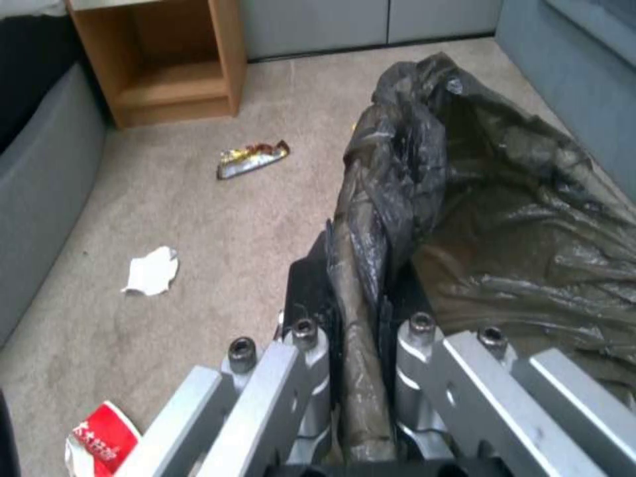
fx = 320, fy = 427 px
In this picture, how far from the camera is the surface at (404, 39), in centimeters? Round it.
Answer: About 125 centimeters
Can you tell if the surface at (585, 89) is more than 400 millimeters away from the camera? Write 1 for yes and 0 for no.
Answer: 1
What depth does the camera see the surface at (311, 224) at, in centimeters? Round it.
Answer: About 76 centimeters
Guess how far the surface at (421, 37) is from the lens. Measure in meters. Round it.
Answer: About 1.25 meters
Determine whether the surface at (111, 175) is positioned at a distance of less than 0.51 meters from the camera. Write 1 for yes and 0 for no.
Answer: 0
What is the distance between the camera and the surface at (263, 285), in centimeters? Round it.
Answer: About 68 centimeters
